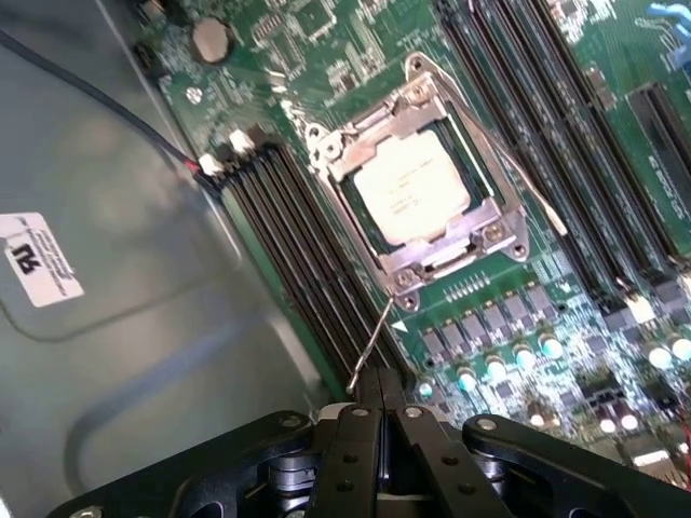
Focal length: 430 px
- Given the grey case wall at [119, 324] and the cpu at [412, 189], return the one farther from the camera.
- The cpu.
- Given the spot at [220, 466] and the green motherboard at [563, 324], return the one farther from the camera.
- The green motherboard at [563, 324].
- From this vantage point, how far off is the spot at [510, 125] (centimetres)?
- 17.6cm.
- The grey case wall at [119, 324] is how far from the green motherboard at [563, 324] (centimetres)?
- 18.1cm.
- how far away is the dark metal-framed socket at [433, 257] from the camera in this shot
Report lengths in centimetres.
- 19.4cm.
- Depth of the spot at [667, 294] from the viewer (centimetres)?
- 16.0cm.
